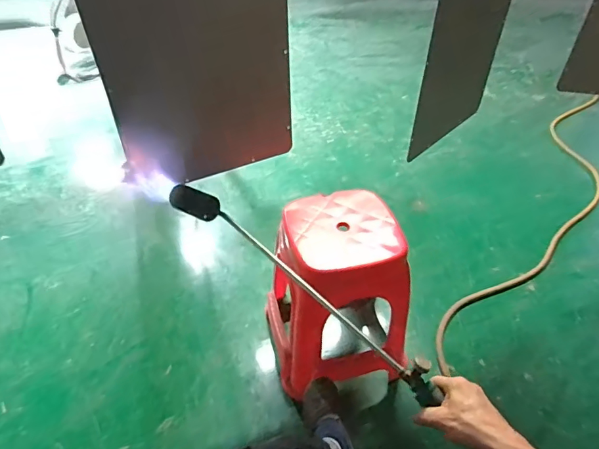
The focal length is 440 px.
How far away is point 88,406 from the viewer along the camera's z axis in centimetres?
116.1

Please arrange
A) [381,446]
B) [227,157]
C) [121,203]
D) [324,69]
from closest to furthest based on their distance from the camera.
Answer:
[227,157] < [381,446] < [121,203] < [324,69]

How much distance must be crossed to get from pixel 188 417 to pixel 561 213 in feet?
5.452

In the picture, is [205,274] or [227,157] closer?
[227,157]

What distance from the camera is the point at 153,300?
142.0 cm

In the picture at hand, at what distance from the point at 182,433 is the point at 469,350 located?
32.32 inches

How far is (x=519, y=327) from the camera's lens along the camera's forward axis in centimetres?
128.0

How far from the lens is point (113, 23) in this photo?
74.9 centimetres

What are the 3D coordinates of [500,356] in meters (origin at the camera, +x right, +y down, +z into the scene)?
(0.571, 0.376, 1.239)

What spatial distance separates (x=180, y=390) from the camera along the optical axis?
118.8 centimetres

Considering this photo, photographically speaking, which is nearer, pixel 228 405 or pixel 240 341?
pixel 228 405

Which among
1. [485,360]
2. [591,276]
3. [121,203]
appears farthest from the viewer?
[121,203]

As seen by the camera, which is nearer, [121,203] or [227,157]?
[227,157]

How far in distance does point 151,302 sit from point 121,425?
39.0 centimetres

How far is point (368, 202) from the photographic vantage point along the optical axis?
111.0 centimetres

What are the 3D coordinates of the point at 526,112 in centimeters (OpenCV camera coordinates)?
(114.5, -56.5, 220.4)

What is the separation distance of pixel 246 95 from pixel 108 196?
118.6 cm

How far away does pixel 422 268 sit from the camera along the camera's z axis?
4.978 feet

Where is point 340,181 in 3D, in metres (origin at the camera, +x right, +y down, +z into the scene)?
(0.179, -0.187, 1.899)

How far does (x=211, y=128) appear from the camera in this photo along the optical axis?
3.120ft

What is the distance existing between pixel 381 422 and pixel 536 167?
5.042ft

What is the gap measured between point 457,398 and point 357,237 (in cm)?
51.4

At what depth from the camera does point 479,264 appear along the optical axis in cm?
144.5
